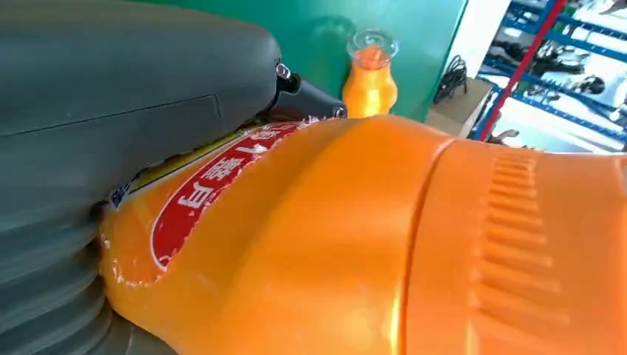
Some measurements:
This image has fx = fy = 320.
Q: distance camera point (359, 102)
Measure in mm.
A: 397 mm
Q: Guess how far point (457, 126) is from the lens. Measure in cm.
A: 86.2 cm
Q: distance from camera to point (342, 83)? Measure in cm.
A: 43.2 cm
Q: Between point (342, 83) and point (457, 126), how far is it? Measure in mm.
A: 551 mm
